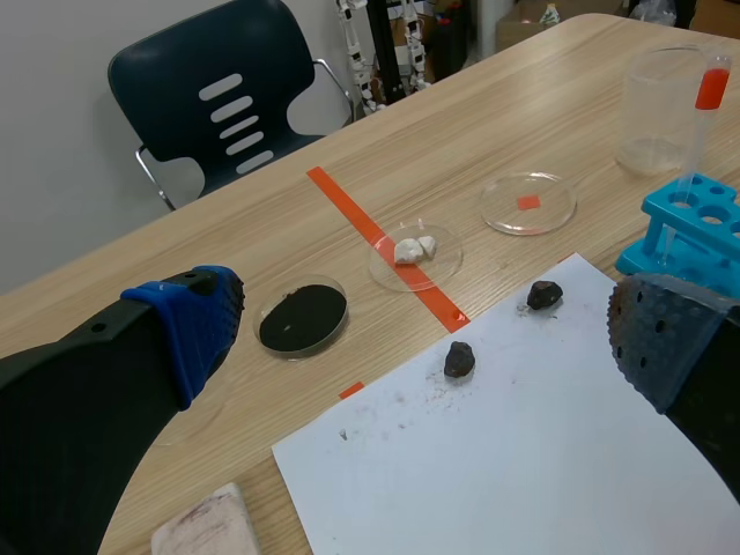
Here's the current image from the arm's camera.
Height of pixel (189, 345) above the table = 23.3 centimetres
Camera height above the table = 30.1 centimetres
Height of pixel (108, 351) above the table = 25.2 centimetres
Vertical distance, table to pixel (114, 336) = 25.2 centimetres
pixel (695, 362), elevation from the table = 22.2 centimetres
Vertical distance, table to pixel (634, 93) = 6.8 centimetres
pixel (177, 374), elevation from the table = 23.1 centimetres
